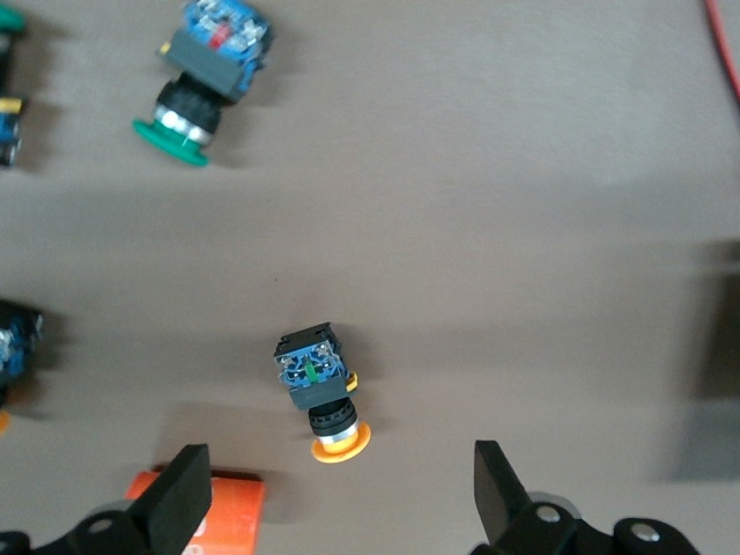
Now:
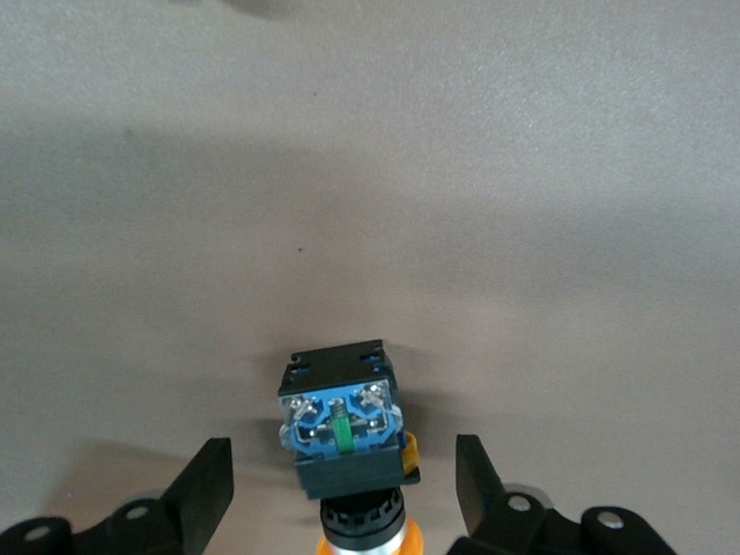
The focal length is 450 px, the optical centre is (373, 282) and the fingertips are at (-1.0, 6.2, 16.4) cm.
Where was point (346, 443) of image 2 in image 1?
[313, 377]
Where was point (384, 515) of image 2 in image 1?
[341, 415]
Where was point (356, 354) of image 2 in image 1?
[314, 331]
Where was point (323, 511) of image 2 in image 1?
[310, 418]
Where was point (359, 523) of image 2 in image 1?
[327, 420]
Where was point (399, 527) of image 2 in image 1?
[353, 422]
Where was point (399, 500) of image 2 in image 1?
[351, 407]
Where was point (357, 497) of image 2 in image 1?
[325, 406]
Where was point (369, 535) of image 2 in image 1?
[334, 426]
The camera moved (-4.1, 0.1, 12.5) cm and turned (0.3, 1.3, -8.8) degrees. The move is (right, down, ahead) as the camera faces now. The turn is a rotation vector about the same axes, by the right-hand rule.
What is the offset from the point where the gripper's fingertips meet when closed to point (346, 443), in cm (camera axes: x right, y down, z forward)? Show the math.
Same point in image 1: (313, 377)
Lens distortion: small
Corrected for the turn = (313, 377) rotated by (-0.3, -1.3, 8.8) degrees = (288, 369)
Parallax in y = 369 − 443 = -74 px
Pixels from centre = 369 − 282 = 87 px
Depth = (focal length × move down − pixels from centre × move ahead) / parallax = (450 × 0.1 − 87 × 12.5) / (-74) = (45 − 1087.5) / (-74) = -1042.5 / (-74) = 14.1 cm
Right of the camera = (x − centre x) × depth / focal length = (346 − 373) × 14.1 / 450 = -0.8 cm
Down from the camera = (y − centre y) × depth / focal length = (443 − 282) × 14.1 / 450 = 5.0 cm
Offset = (right, down, depth) − fingertips = (-0.8, 5.0, 14.1) − (-1.0, 6.2, 16.4) = (0.2, -1.2, -2.3) cm
Is that point where the fingertips would close? maybe
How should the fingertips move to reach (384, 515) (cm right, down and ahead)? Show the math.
Same point in image 1: (341, 415)
Lens distortion: small
Corrected for the turn = (341, 415) rotated by (-0.3, -1.3, 8.8) degrees = (310, 411)
Parallax in y = 411 − 515 = -104 px
Pixels from centre = 411 − 282 = 129 px
Depth = (focal length × move down − pixels from centre × move ahead) / parallax = (450 × 0.1 − 129 × 12.5) / (-104) = (45 − 1612.5) / (-104) = -1567.5 / (-104) = 15.1 cm
Right of the camera = (x − centre x) × depth / focal length = (384 − 373) × 15.1 / 450 = 0.4 cm
Down from the camera = (y − centre y) × depth / focal length = (515 − 282) × 15.1 / 450 = 7.8 cm
Offset = (right, down, depth) − fingertips = (0.4, 7.8, 15.1) − (-1.0, 6.2, 16.4) = (1.4, 1.6, -1.3) cm
Is that point where the fingertips would close? maybe
